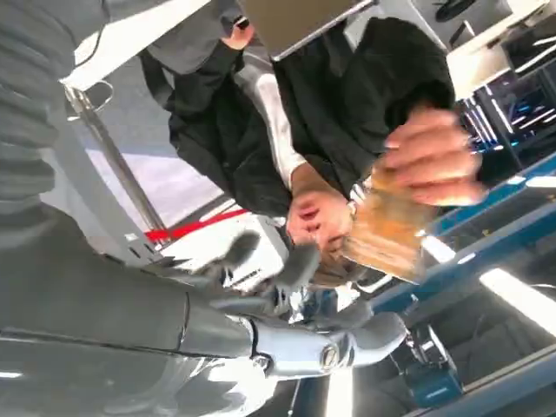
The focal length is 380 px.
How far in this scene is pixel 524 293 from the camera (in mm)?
2705

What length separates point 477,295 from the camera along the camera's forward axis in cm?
343.2

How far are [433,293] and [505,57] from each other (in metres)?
2.34

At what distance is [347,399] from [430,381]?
113.0 cm

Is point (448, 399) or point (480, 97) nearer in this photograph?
point (448, 399)

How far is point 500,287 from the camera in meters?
2.97

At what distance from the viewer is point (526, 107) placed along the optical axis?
523.1 cm

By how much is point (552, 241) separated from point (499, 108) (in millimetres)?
2712

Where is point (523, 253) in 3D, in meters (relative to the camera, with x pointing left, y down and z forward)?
(-2.447, 0.446, 3.532)

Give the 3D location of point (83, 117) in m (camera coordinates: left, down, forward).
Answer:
(1.007, -0.474, 2.042)

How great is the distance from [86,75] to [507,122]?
610.7 cm

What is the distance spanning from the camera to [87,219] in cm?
135.9

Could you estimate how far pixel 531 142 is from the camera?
5266 mm

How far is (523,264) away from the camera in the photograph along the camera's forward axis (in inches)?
134.34

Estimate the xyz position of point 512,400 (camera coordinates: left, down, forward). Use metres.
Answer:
(-1.343, 1.097, 2.017)

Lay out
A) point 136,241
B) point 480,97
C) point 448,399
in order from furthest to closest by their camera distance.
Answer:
point 480,97 > point 448,399 > point 136,241

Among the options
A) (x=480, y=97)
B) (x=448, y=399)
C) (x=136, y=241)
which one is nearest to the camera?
(x=136, y=241)

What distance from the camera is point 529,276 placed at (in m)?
3.26

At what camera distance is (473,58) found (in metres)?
2.68

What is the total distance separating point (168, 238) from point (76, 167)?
615 millimetres

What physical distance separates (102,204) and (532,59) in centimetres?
291.9
